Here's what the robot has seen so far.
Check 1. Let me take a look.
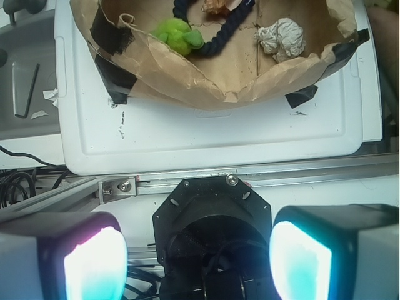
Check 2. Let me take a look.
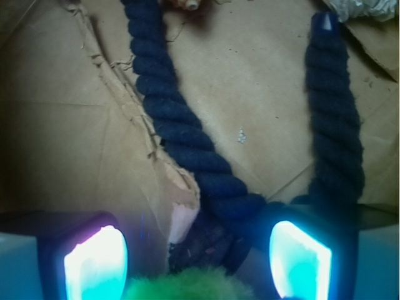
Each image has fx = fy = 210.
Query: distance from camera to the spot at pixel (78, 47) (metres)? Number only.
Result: 0.100
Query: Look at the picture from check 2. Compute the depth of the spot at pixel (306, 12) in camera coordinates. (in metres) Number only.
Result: 0.096
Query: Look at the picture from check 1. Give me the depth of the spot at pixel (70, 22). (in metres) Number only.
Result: 0.257
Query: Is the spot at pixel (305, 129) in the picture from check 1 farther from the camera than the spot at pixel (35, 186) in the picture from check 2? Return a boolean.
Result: True
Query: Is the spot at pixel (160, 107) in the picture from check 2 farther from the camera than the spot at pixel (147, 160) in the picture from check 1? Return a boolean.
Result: False
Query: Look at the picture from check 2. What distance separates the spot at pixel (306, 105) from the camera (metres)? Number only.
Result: 0.093
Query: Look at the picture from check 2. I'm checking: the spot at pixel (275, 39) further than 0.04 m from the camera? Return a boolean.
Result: True
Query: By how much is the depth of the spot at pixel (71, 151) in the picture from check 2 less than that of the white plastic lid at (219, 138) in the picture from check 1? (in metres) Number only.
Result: 0.166
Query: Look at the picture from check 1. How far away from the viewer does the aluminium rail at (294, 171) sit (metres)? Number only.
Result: 0.257
